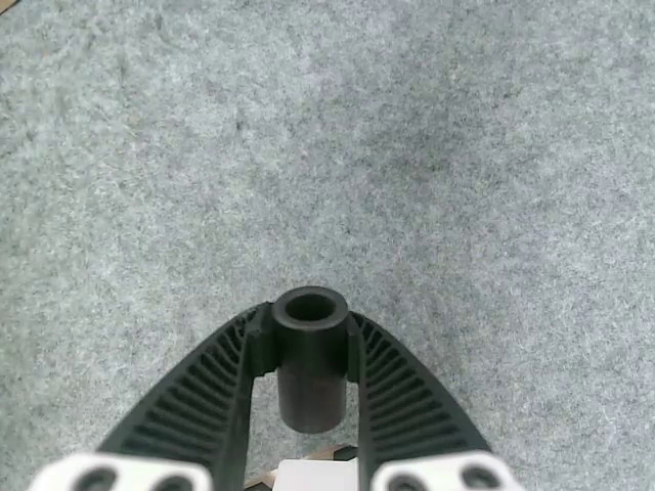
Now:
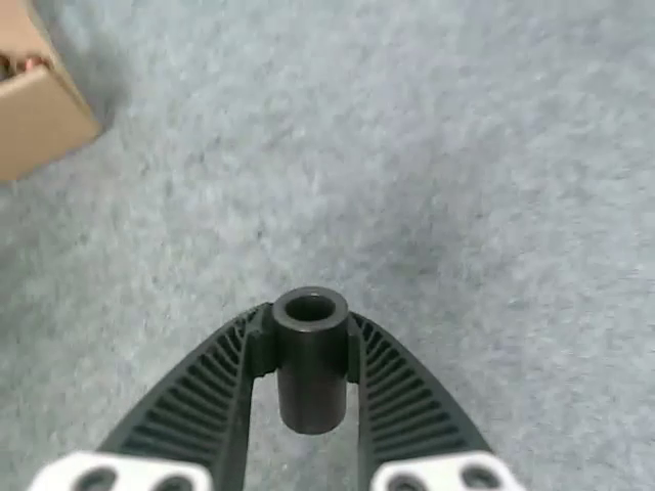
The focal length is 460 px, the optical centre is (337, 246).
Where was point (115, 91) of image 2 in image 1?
out of view
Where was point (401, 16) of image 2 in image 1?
out of view
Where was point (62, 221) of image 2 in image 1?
[4, 114]
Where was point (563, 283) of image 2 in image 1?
[598, 179]
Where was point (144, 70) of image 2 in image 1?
out of view
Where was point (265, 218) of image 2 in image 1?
[245, 104]
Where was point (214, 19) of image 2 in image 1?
out of view
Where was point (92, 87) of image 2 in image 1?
out of view
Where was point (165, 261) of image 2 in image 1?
[131, 161]
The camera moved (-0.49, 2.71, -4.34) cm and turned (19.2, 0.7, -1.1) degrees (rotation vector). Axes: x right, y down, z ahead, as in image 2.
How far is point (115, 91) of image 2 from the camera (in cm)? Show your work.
Same point in image 1: out of view, so can't triangulate
Depth ~ 34.3 cm
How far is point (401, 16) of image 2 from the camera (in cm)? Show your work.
Same point in image 1: out of view, so can't triangulate
Depth ~ 37.2 cm
